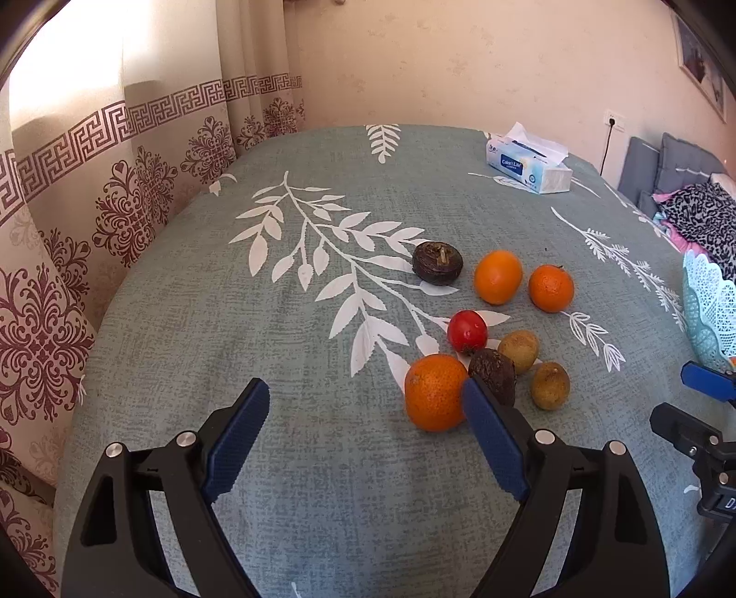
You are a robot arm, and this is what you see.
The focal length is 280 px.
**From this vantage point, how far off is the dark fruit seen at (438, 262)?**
201 millimeters

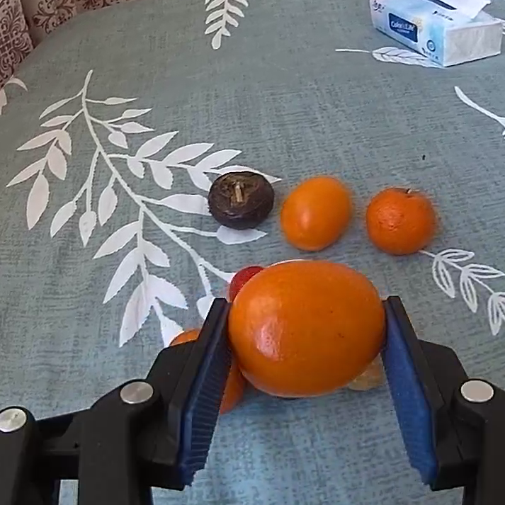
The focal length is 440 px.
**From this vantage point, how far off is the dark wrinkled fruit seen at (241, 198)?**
249 millimeters

